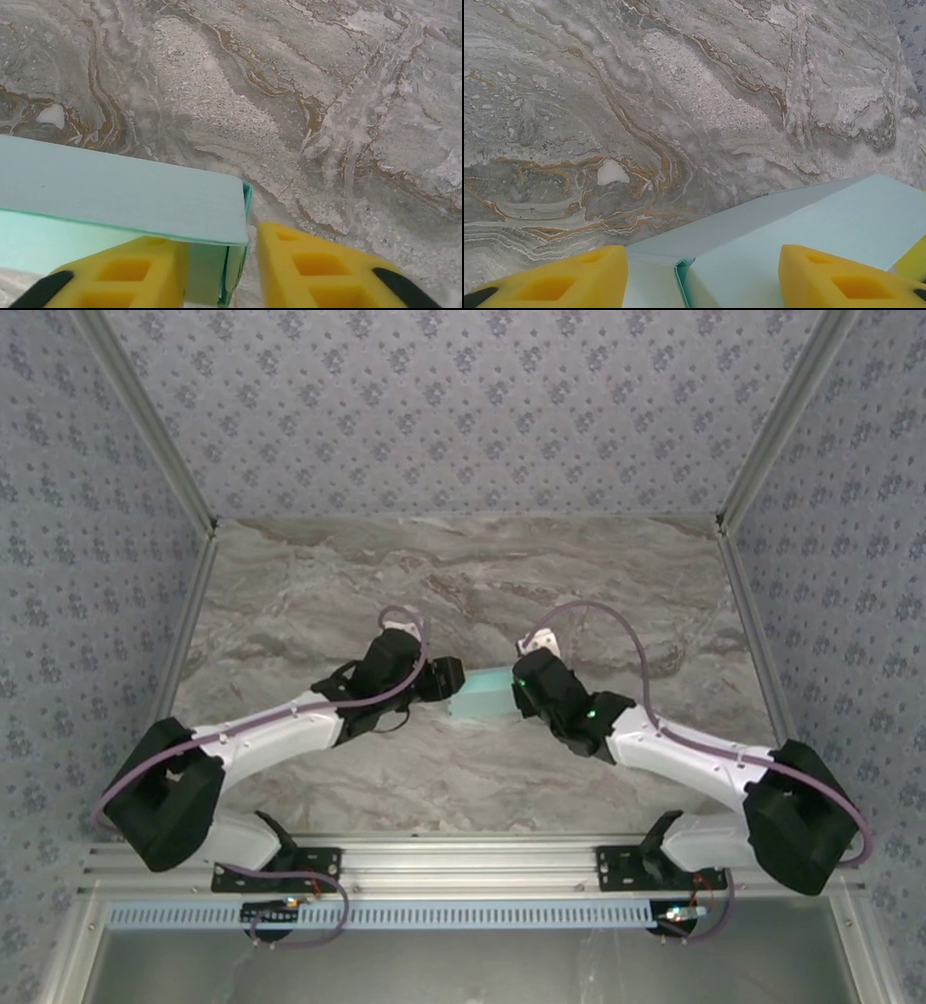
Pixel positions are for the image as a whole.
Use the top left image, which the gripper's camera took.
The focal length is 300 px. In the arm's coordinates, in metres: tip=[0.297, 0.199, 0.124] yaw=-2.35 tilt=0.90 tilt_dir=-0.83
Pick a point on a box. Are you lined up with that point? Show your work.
Box: at (111, 186)
Going straight down, the gripper lands at: (222, 237)
Gap right in the picture ≈ -0.034 m
Gap up in the picture ≈ 0.014 m
Picture right, in the arm's axes = (cos(yaw), sin(yaw)) = (cos(-2.35), sin(-2.35)) = (-0.703, -0.711)
Picture up, in the arm's axes = (-sin(yaw), cos(yaw)) = (0.711, -0.703)
Move = gap right · picture right + gap up · picture up = -0.034 · (-0.703, -0.711) + 0.014 · (0.711, -0.703) = (0.034, 0.014) m
Target = tip + move = (0.297, 0.199) + (0.034, 0.014) = (0.331, 0.213) m
Length of the move = √(0.034² + 0.014²) = 0.037 m
Lined up (within 0.02 m)? 0.037 ≥ 0.02, so no
